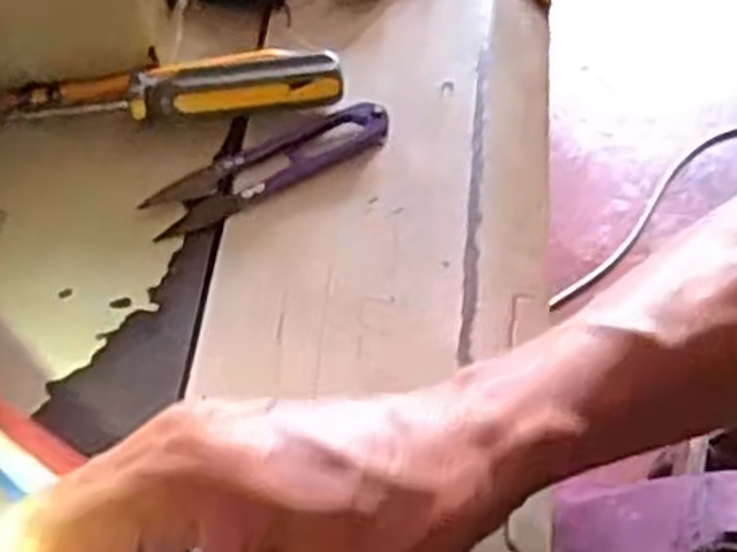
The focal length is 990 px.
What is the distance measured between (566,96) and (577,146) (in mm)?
106

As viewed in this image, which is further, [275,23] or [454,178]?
[275,23]

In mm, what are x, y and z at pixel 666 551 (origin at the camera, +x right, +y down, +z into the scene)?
(138, 128, 461)

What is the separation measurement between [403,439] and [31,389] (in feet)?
0.490

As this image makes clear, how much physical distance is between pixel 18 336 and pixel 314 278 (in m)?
0.106

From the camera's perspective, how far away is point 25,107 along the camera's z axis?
1.324 ft

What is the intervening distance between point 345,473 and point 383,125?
0.639 feet

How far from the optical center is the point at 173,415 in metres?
0.252

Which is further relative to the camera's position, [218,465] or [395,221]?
[395,221]

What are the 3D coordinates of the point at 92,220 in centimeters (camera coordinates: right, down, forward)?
(-10.5, -2.1, 38.0)

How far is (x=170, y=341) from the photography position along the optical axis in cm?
35.0

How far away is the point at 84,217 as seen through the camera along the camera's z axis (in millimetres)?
381

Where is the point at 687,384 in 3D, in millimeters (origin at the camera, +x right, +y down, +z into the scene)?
(96, 33, 299)

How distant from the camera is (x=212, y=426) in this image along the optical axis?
9.59 inches

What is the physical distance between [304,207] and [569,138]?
3.589ft

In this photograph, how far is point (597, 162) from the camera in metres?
1.396

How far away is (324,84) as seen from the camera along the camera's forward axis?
1.292ft

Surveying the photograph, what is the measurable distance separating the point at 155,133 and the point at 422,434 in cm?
19.9

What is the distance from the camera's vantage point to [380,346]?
34.6 cm

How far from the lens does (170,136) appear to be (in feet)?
1.302

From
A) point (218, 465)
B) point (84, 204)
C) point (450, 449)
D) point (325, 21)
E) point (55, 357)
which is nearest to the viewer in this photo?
point (218, 465)

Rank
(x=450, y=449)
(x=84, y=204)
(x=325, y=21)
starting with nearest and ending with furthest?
(x=450, y=449) < (x=84, y=204) < (x=325, y=21)

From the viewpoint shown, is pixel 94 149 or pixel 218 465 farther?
pixel 94 149
